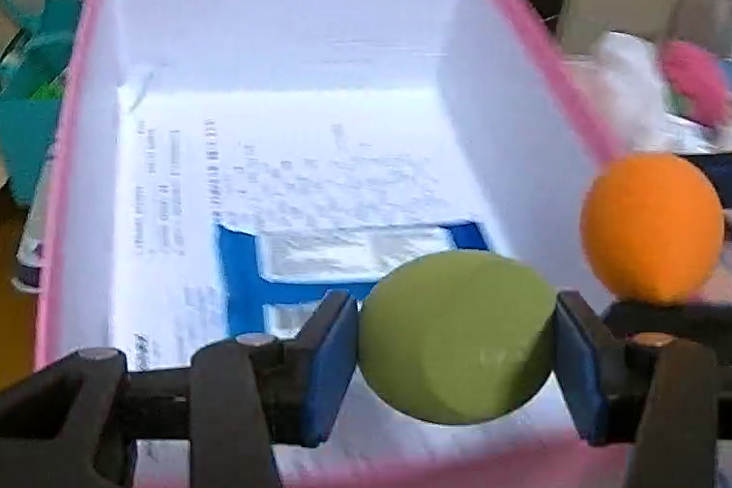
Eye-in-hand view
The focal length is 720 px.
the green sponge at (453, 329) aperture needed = 3.8 cm
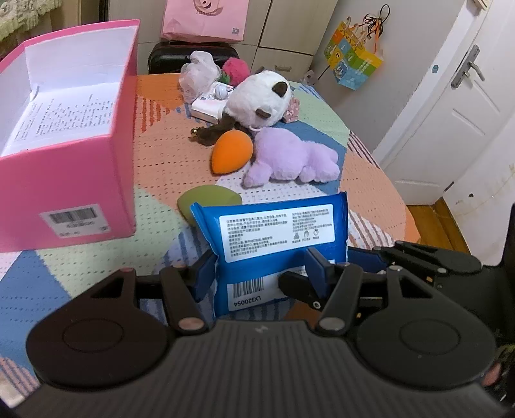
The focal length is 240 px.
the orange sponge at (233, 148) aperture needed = 4.1 cm
